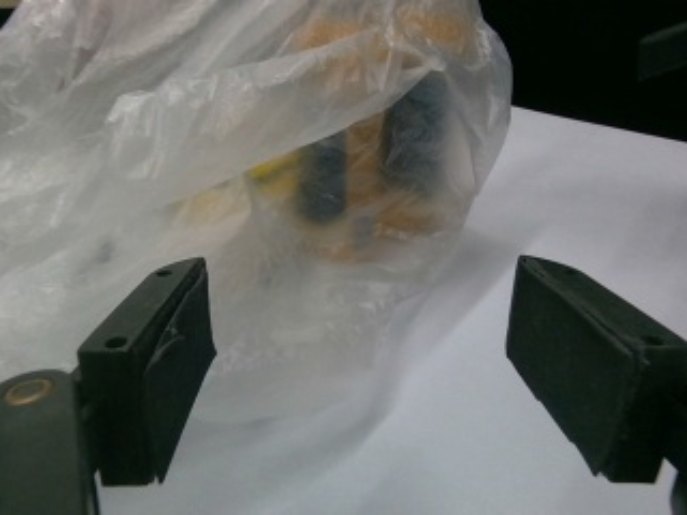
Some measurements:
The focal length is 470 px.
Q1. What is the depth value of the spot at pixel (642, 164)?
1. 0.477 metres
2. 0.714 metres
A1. 1.

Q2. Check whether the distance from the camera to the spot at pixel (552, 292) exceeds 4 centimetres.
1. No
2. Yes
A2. 2.

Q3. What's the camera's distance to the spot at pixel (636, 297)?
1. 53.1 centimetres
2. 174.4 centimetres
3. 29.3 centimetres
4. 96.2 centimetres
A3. 3.

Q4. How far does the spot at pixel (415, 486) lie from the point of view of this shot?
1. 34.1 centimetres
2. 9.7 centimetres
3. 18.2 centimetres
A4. 3.

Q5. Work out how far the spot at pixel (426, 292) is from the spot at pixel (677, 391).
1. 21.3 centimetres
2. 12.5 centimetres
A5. 1.

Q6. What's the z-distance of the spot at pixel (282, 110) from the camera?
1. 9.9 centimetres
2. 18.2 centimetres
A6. 2.

